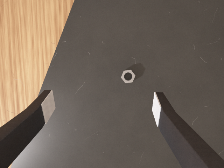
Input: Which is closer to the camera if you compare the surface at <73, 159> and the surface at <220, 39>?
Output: surface at <220, 39>
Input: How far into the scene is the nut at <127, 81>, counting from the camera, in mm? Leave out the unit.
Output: 215
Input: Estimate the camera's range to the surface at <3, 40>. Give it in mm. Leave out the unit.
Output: 237
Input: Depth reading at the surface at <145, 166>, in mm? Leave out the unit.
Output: 235
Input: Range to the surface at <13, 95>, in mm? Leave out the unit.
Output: 245
